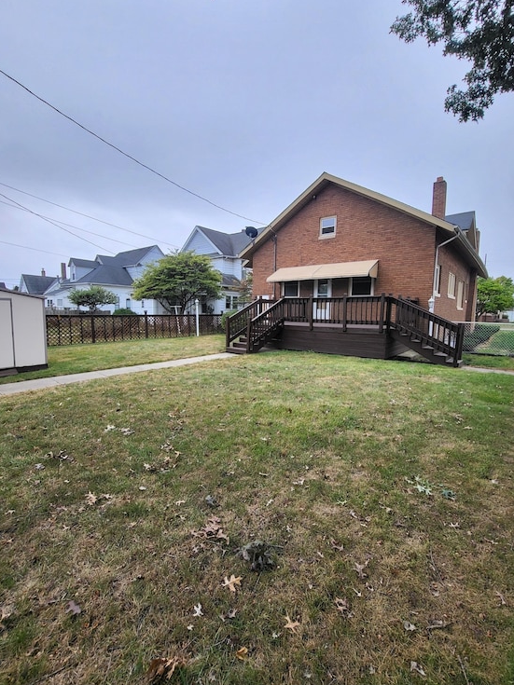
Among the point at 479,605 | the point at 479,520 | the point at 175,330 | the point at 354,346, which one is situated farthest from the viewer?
the point at 175,330

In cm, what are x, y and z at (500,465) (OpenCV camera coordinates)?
(280, 141, 366)

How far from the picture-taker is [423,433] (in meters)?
4.47

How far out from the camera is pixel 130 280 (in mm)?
34038

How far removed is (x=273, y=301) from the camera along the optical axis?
13476mm

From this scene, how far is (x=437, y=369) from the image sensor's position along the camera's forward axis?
29.4ft

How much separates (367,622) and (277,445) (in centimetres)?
226

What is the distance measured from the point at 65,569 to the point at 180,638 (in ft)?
3.35

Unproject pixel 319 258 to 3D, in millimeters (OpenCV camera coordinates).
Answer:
(2898, -3877, 15010)

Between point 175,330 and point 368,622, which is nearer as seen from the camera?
point 368,622

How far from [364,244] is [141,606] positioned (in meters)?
14.0

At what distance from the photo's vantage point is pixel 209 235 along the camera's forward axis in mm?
28929

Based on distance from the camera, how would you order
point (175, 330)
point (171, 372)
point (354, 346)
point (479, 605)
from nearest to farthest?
point (479, 605) → point (171, 372) → point (354, 346) → point (175, 330)

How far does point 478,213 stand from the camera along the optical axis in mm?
31977

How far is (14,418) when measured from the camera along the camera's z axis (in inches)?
197

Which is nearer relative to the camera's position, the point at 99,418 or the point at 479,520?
the point at 479,520

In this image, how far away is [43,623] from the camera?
1.88m

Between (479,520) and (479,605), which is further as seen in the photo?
(479,520)

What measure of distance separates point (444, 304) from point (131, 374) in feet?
42.3

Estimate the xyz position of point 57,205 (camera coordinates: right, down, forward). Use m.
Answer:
(-14.23, -9.80, 23.60)

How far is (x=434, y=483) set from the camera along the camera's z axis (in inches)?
130

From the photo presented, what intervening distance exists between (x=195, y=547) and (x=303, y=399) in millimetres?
3693

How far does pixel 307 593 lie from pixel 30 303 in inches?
377
